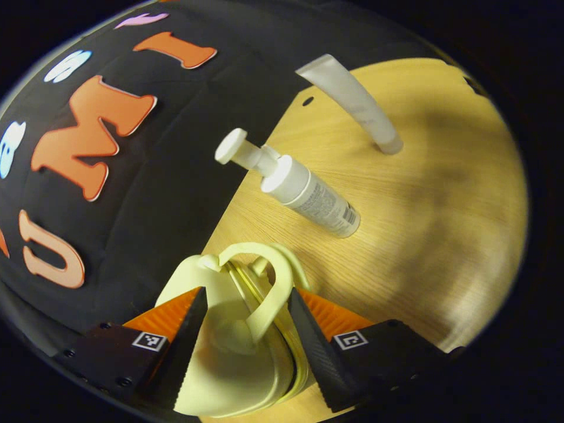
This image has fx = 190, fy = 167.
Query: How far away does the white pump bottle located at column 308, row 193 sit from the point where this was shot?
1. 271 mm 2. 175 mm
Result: 2
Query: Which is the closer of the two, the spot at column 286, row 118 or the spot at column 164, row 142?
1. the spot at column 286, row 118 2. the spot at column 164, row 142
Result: 2
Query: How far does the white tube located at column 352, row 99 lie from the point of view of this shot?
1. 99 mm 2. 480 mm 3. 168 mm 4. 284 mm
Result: 3
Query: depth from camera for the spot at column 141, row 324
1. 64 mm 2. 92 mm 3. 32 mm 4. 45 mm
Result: 1
